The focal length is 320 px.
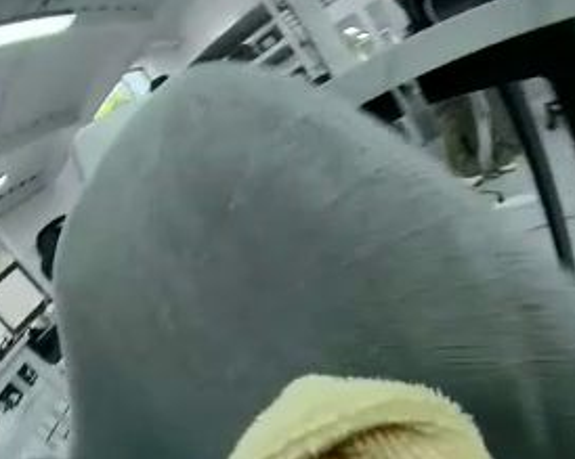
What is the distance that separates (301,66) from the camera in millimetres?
2782

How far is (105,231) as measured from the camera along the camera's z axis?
0.19m

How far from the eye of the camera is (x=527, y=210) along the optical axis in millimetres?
1142

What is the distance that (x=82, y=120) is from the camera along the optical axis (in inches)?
177.04

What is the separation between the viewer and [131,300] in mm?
189

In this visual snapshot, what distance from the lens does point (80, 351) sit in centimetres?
22.4

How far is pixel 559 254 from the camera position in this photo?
1.868 feet

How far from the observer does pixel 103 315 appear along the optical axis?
0.21m
